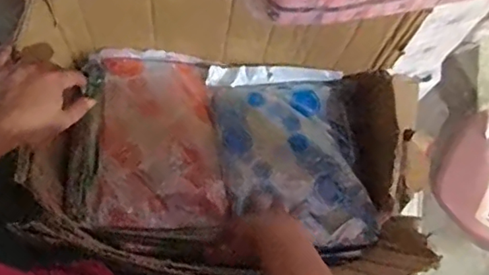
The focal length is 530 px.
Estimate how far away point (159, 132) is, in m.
0.752
